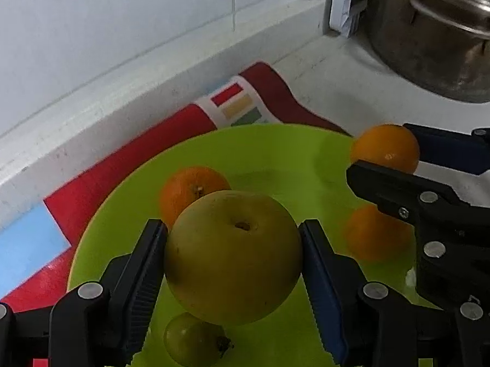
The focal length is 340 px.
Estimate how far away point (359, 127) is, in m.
0.26
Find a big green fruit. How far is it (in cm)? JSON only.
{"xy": [234, 254], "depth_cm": 9.3}
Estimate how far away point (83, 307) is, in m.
0.07
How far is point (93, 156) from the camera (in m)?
0.21
